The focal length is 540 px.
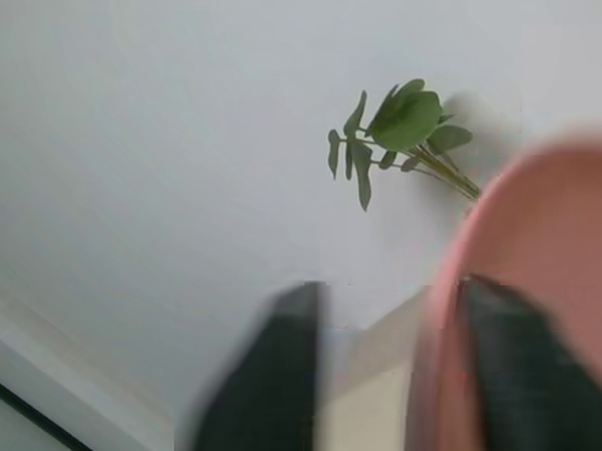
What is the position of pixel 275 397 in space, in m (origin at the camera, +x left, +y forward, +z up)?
(0.003, 0.066, -0.022)

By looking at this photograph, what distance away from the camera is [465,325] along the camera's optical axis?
3.26 inches

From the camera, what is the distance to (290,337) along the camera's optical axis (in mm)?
74

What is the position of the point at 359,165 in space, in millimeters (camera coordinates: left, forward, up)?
(-79, 721, 79)

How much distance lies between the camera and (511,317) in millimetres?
76

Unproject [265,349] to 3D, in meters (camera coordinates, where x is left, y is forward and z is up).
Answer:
(0.005, 0.073, -0.017)

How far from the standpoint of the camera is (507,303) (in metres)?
0.080

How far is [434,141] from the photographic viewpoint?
70.0 cm

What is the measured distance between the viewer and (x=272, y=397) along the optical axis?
0.217 feet

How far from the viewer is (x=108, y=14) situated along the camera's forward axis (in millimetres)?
895

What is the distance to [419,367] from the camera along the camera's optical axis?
3.49 inches

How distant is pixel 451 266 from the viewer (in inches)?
3.91
